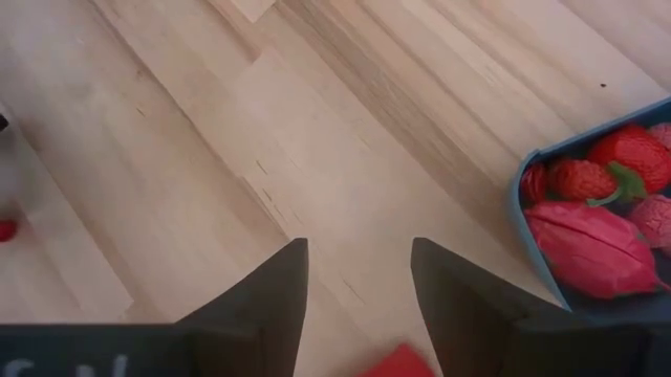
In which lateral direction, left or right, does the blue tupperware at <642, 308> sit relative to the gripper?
right
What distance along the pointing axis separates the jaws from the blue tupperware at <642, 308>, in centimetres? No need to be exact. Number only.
5
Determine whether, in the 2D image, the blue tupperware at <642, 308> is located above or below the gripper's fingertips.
below
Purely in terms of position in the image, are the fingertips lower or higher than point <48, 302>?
higher
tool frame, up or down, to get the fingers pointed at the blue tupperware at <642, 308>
down
